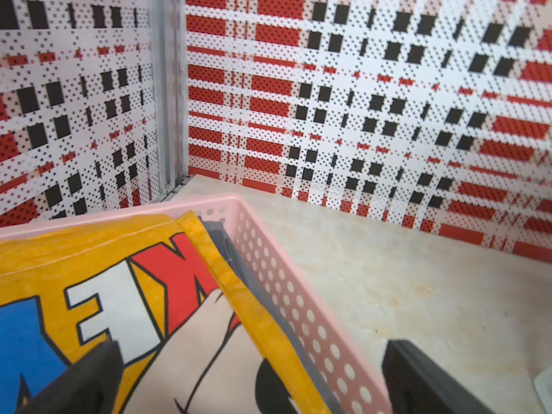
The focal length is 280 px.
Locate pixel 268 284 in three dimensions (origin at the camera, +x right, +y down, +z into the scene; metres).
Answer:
(-0.008, 0.070, 0.281)

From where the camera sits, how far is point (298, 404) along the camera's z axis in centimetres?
15.8

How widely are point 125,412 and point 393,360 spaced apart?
0.137 m

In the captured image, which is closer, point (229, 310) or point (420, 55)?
point (229, 310)

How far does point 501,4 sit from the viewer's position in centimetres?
36.2

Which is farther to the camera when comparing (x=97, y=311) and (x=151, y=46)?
(x=151, y=46)

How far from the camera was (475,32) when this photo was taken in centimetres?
38.1

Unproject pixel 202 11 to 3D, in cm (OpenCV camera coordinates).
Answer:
(-11.3, -28.2, 41.8)

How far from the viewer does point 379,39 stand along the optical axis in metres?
0.402

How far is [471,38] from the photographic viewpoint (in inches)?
15.17

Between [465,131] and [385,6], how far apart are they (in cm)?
20.8

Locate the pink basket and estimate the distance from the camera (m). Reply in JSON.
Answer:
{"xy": [281, 281], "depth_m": 0.263}

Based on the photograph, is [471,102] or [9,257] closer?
[9,257]

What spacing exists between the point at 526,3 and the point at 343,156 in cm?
27.5

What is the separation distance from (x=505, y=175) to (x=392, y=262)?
229mm

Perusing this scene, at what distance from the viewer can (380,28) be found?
0.395 meters

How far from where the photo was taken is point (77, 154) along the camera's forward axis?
325mm

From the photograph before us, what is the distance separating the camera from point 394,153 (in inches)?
18.94
